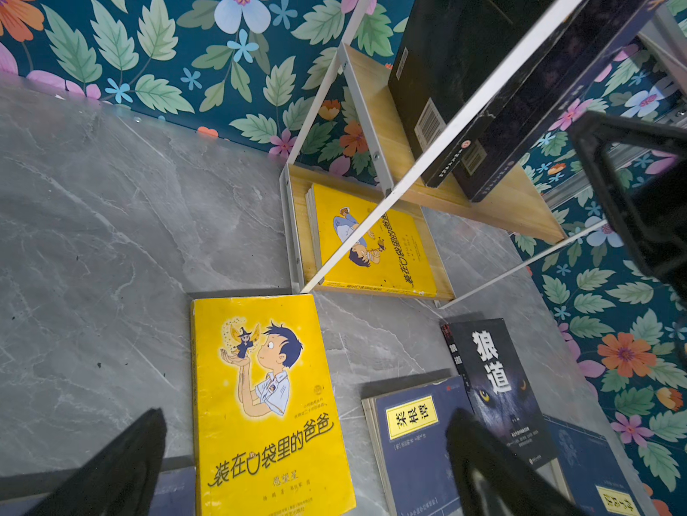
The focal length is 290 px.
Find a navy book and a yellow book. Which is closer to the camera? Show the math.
Navy book: at (408, 416), depth: about 36.0 cm
Yellow book: at (271, 457), depth: about 27.7 cm
Depths: 27.7 < 36.0
Answer: yellow book
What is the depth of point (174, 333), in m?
0.302
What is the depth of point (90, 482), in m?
0.065
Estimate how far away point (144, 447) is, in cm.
8.1
